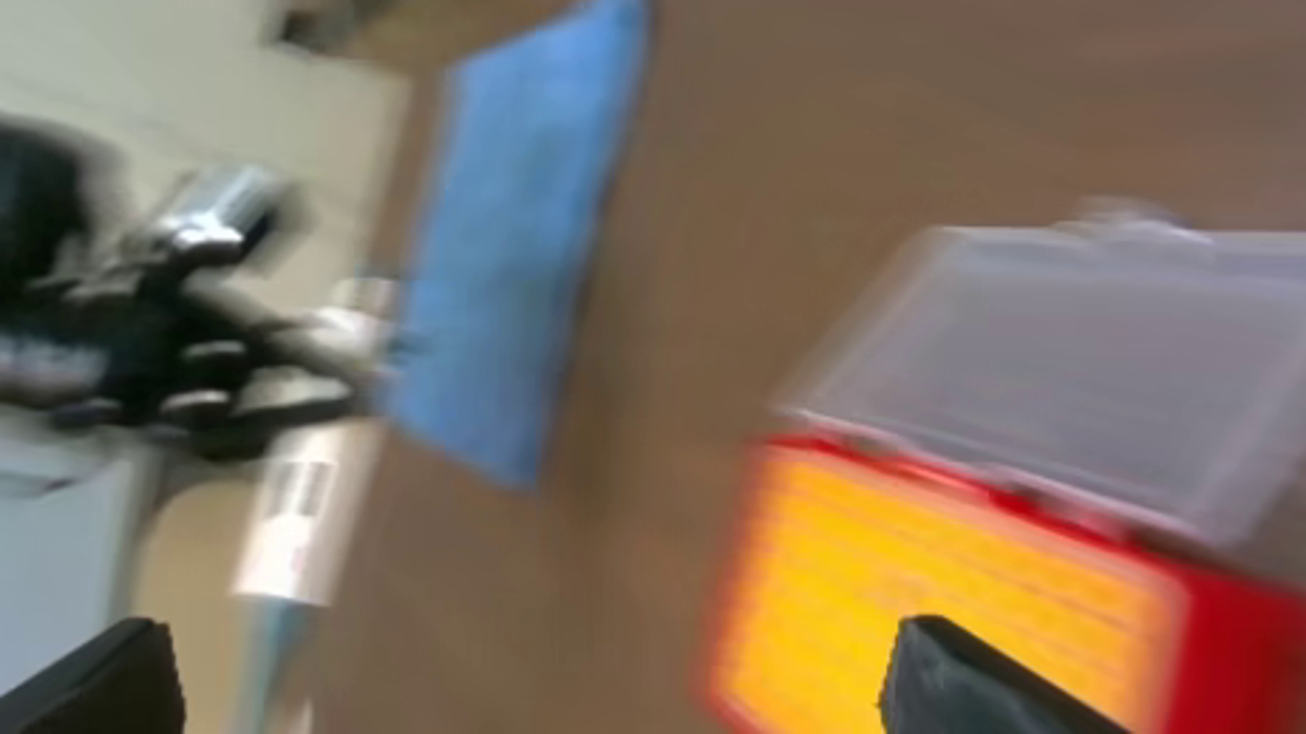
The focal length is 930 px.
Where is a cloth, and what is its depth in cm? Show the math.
Position in the image: (522, 225)
Endpoints: (448, 455), (563, 11)
Size in the image = √((563 − 448)² + (455 − 11)²) = 459 px
True size ≈ 33.0 cm
Distance = focal length × true size / size in the image = 930 × 33.0 / 459 = 66.9 cm
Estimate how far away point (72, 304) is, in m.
0.402
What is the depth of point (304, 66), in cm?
178.2
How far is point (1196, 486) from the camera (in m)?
0.232
